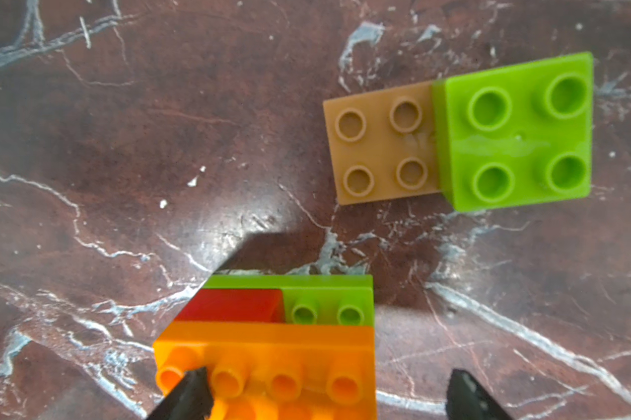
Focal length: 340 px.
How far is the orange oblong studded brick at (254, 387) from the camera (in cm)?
9.7
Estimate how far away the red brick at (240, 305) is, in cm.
11.7
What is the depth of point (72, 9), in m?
0.116
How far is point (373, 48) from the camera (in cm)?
10.7
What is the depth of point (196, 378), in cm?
8.9
